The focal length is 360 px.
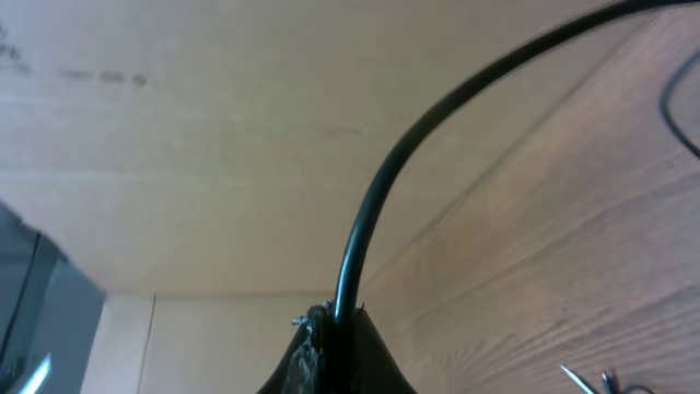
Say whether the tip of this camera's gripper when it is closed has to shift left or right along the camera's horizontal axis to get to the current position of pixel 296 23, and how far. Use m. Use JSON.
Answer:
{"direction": "left", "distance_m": 0.048}

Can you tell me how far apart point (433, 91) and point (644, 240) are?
281mm

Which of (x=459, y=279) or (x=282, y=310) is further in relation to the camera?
(x=282, y=310)

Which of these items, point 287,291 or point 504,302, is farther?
point 287,291

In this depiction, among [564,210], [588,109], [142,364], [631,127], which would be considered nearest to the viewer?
[631,127]

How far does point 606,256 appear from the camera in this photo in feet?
1.34

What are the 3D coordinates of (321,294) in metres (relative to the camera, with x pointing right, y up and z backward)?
(-0.088, -0.340, -1.208)

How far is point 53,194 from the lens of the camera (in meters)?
0.55

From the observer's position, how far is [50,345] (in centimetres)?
282.6

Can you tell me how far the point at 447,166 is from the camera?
0.59 m

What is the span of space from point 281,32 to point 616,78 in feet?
1.25

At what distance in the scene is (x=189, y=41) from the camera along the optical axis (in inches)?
13.46

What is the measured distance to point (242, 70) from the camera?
1.246 feet

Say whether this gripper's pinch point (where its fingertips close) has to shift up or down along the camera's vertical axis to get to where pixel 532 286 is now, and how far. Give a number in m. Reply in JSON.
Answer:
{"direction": "down", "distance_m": 0.097}

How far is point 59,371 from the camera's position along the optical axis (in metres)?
2.78

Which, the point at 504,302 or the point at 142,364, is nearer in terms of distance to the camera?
the point at 504,302

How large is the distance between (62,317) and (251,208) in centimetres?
328.7

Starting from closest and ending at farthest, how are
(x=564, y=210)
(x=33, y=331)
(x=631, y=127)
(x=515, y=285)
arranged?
(x=631, y=127) → (x=564, y=210) → (x=515, y=285) → (x=33, y=331)

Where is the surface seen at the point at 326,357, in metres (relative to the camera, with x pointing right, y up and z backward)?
(-0.004, -0.031, -0.067)

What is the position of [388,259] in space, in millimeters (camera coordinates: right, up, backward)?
(114, -176, -964)

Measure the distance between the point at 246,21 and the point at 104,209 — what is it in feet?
1.52

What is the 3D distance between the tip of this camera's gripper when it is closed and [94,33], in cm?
37.7

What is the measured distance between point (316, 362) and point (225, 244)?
0.78 m

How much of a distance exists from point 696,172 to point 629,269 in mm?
118

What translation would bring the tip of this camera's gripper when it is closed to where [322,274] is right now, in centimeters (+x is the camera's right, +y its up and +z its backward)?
(-7.2, -19.5, -93.8)

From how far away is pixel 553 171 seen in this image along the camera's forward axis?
0.48 metres

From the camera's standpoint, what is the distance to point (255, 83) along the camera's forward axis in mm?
398
